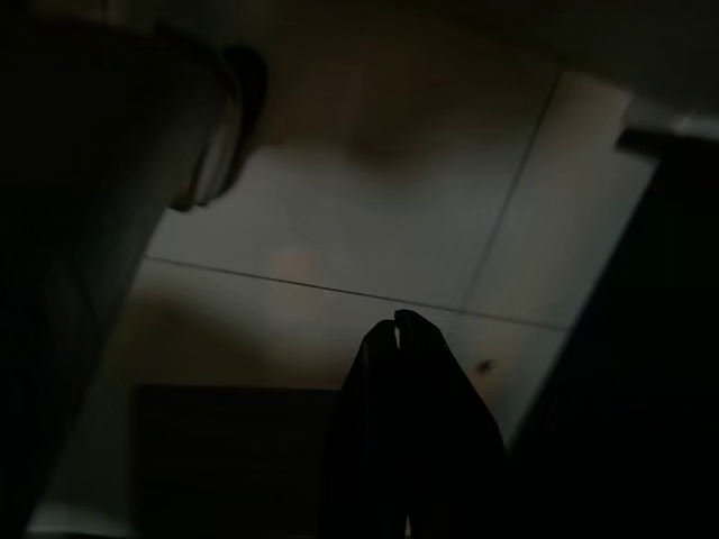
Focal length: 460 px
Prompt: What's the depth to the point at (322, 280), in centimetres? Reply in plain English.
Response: The range from the camera to the point at (322, 280) is 64.4 cm.

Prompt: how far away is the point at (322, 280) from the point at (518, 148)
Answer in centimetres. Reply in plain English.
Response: Between the point at (518, 148) and the point at (322, 280), the distance is 32.8 cm.

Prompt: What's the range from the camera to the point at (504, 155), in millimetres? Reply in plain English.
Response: Seen from the camera, the point at (504, 155) lies at a depth of 626 mm.

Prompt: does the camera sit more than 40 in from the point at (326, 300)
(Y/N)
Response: N.

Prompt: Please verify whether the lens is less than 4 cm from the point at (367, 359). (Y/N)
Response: N.

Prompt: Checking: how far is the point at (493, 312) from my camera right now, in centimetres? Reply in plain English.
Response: In camera coordinates, the point at (493, 312) has a depth of 75.9 cm.

